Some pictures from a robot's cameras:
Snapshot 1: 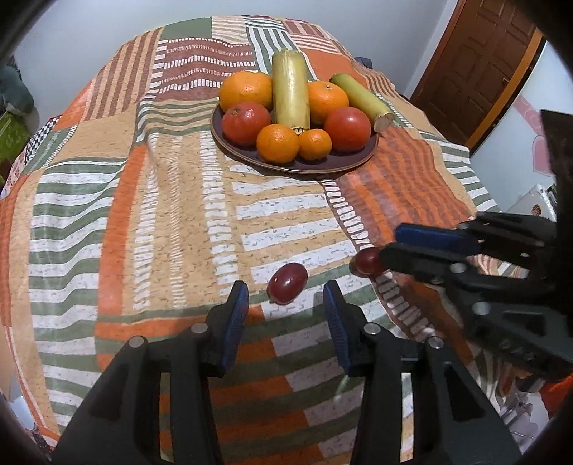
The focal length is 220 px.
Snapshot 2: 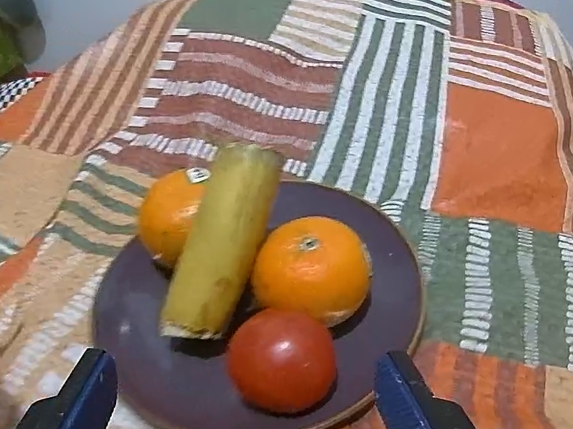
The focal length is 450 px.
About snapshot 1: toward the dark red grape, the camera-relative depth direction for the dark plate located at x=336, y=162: closer
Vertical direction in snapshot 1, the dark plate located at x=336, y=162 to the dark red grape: down.
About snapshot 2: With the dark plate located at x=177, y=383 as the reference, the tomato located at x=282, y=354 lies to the right in the picture.
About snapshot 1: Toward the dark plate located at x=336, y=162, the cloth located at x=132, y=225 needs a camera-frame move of 17.6 centimeters to the right, 6.3 centimeters up and 5.8 centimeters forward.
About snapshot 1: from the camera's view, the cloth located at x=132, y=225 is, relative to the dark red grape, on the left.
